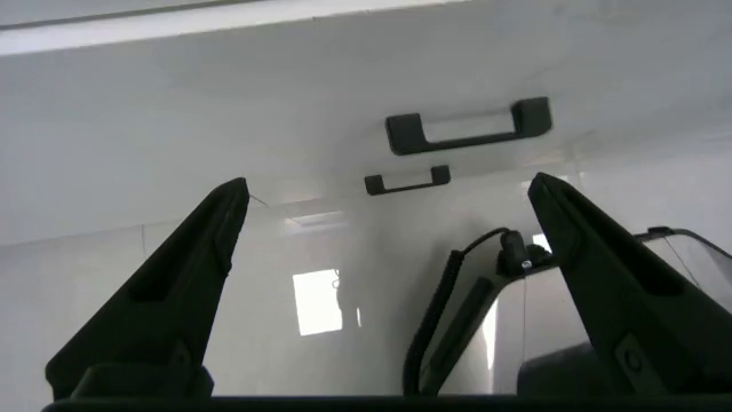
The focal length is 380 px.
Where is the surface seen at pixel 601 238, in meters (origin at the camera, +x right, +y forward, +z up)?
(0.063, 0.098, -0.007)

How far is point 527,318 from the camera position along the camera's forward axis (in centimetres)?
39.5

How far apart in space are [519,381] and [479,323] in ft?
0.265

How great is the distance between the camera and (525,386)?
0.402 meters

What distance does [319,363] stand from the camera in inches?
22.93

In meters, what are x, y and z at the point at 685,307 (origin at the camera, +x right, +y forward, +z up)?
(0.068, 0.078, -0.020)

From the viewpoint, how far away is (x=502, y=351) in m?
0.396

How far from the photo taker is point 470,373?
0.399 meters

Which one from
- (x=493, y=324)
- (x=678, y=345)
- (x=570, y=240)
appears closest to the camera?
(x=678, y=345)

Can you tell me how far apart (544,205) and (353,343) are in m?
0.515

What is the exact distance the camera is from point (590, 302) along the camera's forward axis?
0.100 meters

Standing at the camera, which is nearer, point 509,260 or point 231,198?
point 231,198

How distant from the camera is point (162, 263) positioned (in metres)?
0.091

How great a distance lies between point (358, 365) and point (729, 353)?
1.839ft

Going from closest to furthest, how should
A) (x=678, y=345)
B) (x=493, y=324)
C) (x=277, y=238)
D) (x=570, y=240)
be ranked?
(x=678, y=345) → (x=570, y=240) → (x=493, y=324) → (x=277, y=238)

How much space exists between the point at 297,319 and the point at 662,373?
565mm

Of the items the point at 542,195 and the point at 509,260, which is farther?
the point at 509,260

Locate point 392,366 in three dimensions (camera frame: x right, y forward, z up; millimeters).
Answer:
(47, 578, -239)

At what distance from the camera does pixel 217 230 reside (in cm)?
10.4

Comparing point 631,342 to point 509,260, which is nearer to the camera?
point 631,342

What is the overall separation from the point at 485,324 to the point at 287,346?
0.330 meters

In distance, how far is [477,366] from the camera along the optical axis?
0.397 m

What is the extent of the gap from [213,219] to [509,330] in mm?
371
